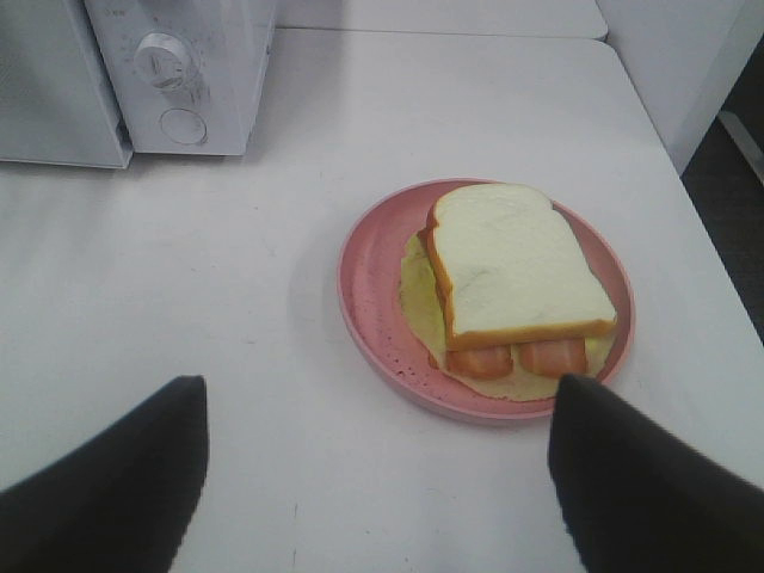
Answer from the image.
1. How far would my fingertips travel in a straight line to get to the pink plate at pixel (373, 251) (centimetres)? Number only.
33.7
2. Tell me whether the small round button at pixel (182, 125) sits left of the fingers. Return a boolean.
true
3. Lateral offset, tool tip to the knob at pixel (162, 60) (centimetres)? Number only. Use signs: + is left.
14.8
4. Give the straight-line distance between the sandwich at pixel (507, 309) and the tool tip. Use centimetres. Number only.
26.8
